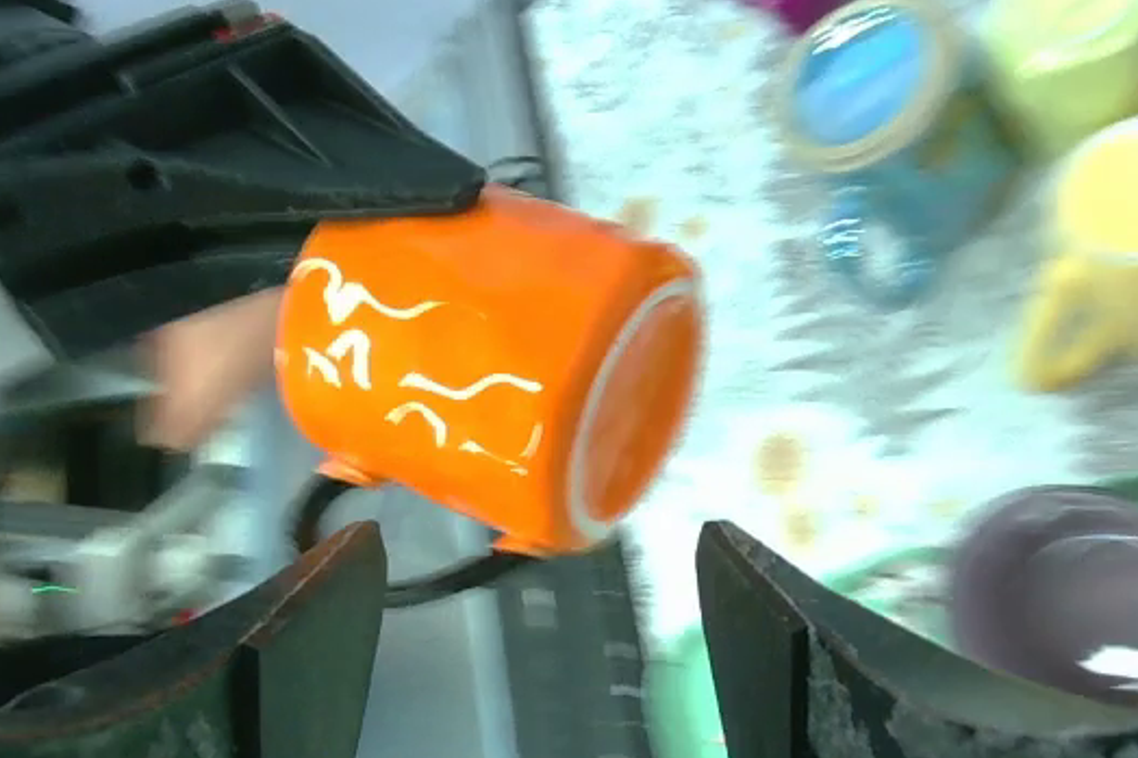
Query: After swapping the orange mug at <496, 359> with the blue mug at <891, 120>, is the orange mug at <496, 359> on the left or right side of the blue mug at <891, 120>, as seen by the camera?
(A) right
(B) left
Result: (A)
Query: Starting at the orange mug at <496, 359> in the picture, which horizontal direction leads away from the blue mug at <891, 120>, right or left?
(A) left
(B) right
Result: (A)
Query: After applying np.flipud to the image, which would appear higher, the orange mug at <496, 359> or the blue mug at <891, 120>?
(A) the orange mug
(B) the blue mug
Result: (A)
